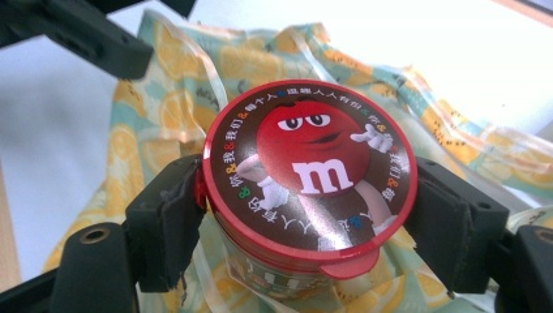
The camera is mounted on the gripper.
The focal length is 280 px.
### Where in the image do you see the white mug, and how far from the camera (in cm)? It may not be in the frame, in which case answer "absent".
absent

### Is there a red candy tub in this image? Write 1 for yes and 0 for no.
1

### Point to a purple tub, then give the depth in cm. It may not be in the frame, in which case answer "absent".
absent

